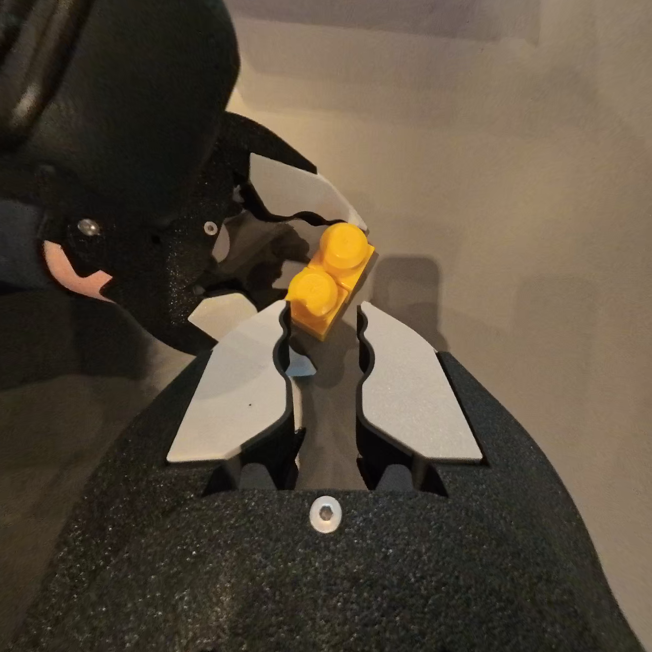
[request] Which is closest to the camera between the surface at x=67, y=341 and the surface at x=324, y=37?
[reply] surface at x=67, y=341
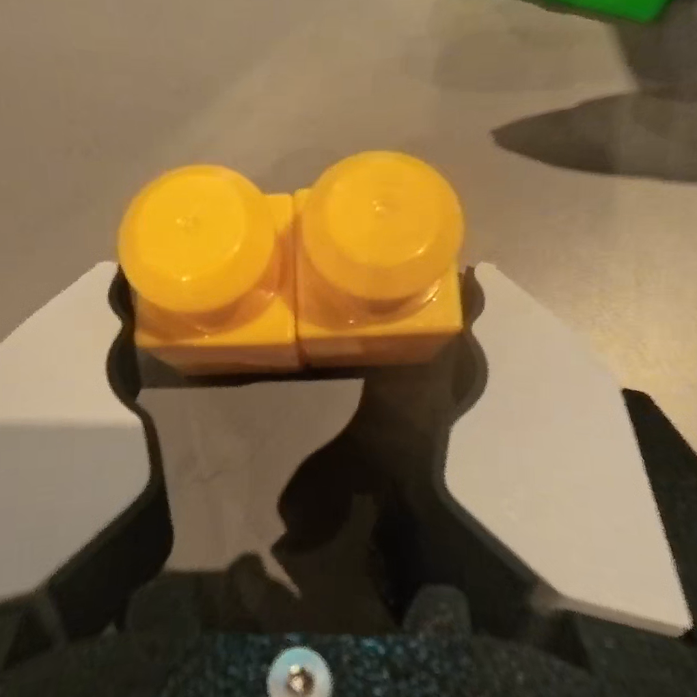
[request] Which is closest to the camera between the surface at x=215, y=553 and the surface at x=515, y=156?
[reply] surface at x=215, y=553
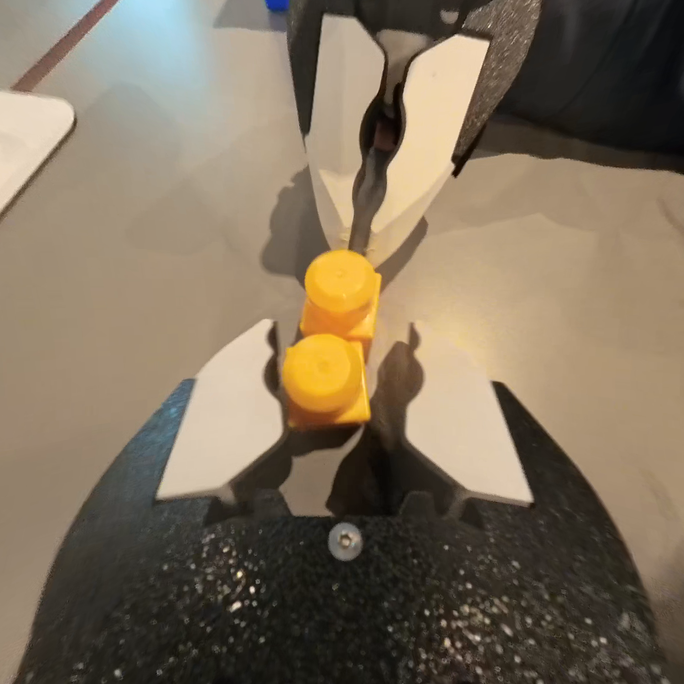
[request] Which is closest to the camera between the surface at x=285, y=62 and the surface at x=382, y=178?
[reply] surface at x=382, y=178
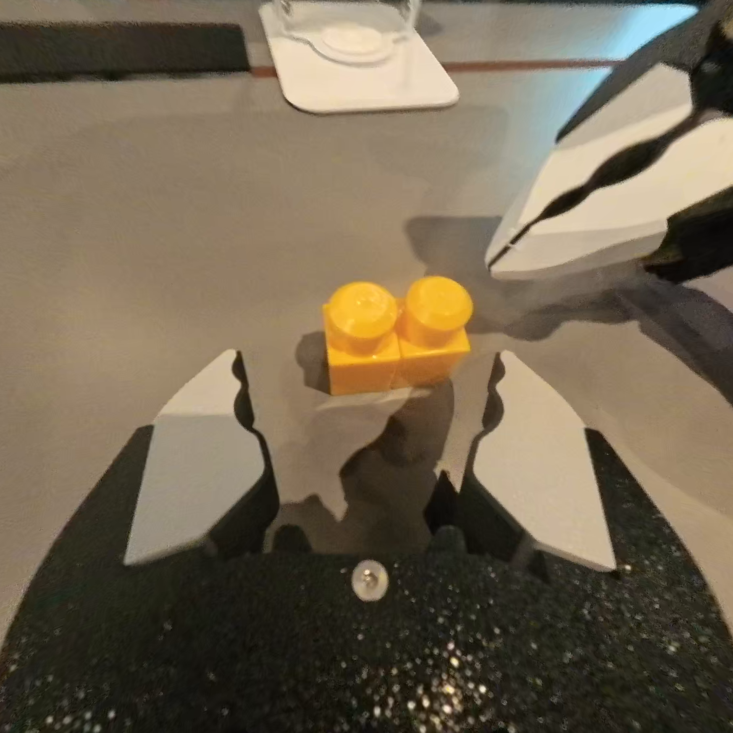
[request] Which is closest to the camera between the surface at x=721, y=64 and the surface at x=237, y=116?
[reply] surface at x=721, y=64
